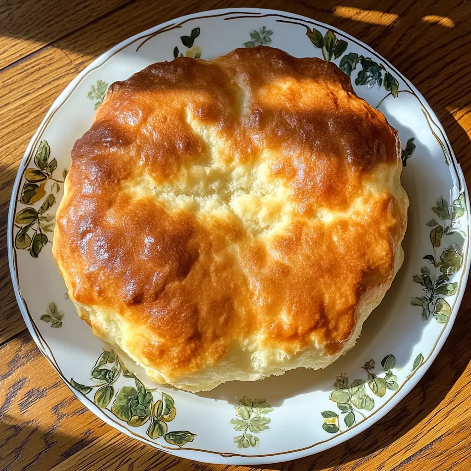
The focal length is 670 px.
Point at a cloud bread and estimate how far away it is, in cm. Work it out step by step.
Location: (231, 216)
Edge pixels: (72, 298), (394, 134)
Apparent span = sqrt((394 - 72)**2 + (298 - 134)**2) = 361 px
Physical span ~ 15.0 cm
Depth = focal length * physical span / apparent span = 670 * 15.0 / 361 = 27.8 cm
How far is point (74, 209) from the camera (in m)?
0.276
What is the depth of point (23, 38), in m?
0.345
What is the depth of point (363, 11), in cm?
35.0
